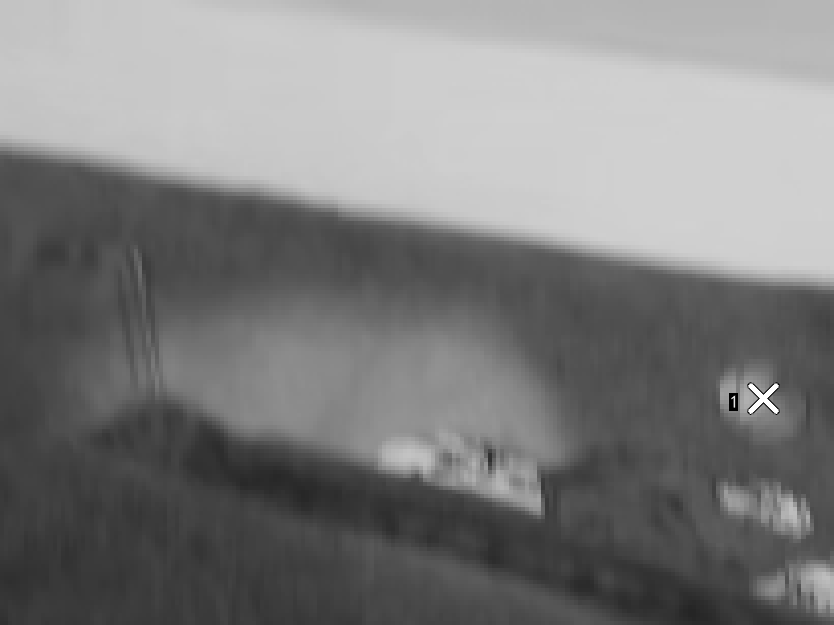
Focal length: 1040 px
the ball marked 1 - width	27 mm.
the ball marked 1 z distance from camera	326 mm.
